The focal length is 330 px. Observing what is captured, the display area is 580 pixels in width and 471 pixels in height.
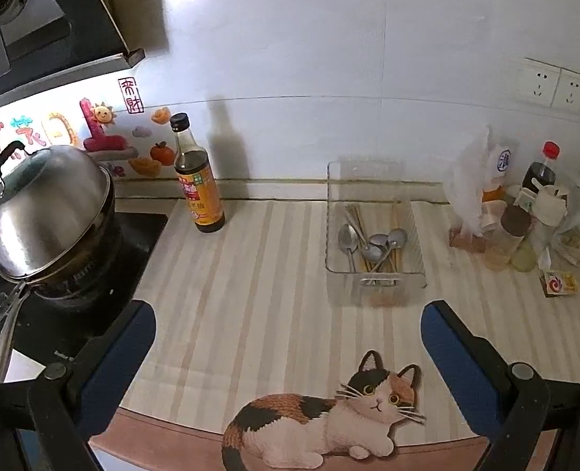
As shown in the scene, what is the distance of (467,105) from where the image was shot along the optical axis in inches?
19.32

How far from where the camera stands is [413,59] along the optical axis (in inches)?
17.59

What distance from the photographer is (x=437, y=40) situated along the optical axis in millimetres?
413

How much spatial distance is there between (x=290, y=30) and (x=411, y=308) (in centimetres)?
49.4

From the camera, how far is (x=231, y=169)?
0.659 meters

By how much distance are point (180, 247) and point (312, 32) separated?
47.1 centimetres

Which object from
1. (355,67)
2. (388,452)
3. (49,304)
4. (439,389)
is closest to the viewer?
(388,452)

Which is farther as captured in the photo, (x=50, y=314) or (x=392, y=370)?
(x=50, y=314)

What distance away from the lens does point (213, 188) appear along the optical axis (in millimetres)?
588

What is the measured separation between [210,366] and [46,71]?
591 mm

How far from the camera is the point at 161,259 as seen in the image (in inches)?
23.97

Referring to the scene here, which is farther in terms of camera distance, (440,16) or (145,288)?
(145,288)

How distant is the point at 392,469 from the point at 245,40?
0.685 m

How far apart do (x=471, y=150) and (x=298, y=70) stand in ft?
1.166

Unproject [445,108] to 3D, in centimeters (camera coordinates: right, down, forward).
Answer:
(28.4, -22.6, 50.5)

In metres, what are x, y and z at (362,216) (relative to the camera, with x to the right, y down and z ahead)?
(0.147, -0.038, 0.643)

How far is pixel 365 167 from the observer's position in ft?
2.050

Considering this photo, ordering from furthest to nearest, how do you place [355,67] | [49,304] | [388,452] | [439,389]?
[49,304]
[355,67]
[439,389]
[388,452]

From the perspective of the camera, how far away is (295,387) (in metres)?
0.439

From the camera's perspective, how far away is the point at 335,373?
448 mm

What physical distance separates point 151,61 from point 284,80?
24.9 cm

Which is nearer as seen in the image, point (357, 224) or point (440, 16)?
point (440, 16)

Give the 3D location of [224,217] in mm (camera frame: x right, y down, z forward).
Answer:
(-136, -37, 663)
